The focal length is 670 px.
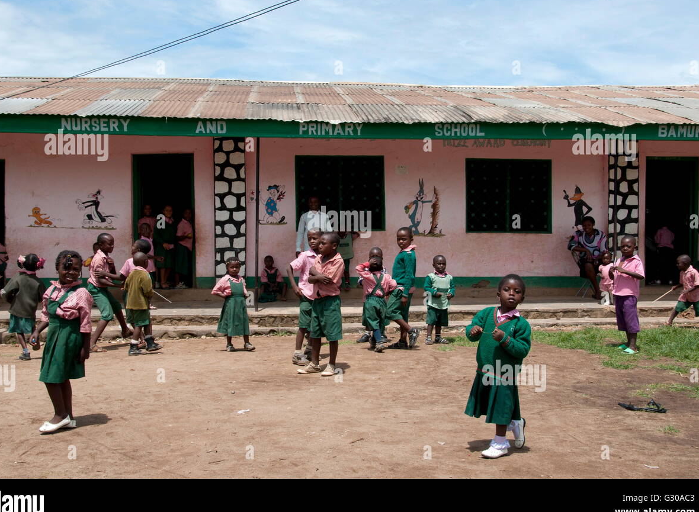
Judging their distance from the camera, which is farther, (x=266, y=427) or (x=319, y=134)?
(x=319, y=134)

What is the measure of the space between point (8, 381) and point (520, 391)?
504cm

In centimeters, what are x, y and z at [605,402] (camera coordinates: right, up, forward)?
(219, -125, 576)

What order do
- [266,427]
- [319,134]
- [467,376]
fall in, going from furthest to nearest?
[319,134] → [467,376] → [266,427]

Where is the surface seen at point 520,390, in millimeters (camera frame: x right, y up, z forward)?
(1565, -1237, 6153)

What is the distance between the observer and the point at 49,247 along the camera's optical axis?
10972mm

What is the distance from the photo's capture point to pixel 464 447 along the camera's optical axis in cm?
447

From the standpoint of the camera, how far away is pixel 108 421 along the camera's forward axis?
203 inches

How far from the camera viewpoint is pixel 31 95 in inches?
437

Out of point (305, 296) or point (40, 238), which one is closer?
point (305, 296)

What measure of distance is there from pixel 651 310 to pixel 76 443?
8.88m

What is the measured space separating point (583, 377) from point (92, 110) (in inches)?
293

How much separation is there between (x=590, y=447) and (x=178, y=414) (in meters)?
3.11

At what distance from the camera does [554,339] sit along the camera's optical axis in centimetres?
886

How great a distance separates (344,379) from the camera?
22.0ft

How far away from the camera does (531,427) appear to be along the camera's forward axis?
16.3 ft

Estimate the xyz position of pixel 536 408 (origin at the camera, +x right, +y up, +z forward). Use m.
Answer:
(1.55, -1.26, 5.57)

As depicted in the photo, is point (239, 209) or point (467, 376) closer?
point (467, 376)

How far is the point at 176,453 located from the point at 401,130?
6758 mm

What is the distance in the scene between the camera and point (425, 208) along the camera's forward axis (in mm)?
11444

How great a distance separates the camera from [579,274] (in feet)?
38.3

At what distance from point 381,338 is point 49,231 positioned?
6.19 meters

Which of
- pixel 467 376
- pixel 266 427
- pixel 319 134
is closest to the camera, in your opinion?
pixel 266 427
